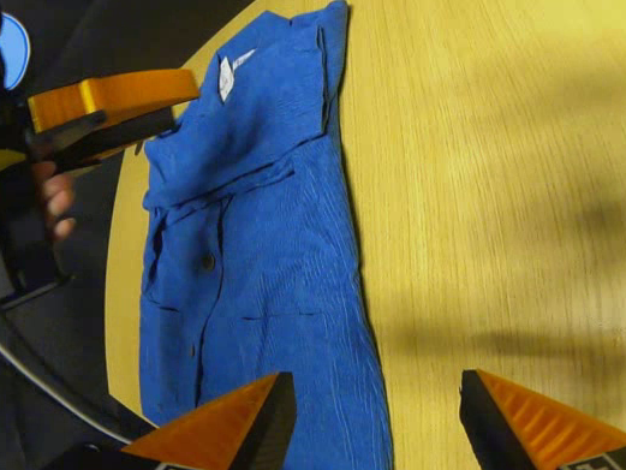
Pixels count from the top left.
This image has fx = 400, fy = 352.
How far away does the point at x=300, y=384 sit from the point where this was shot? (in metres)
The point at x=300, y=384 sits about 0.289 metres away.
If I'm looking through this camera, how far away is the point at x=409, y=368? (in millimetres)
About 233 millimetres from the camera.
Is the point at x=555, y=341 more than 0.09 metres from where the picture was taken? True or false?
true
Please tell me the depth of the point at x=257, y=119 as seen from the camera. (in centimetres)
It's 40.7 centimetres away.
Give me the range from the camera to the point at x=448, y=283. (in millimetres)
It's roughly 225 millimetres from the lens.
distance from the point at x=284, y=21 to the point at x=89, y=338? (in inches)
They're about 56.0 inches apart.
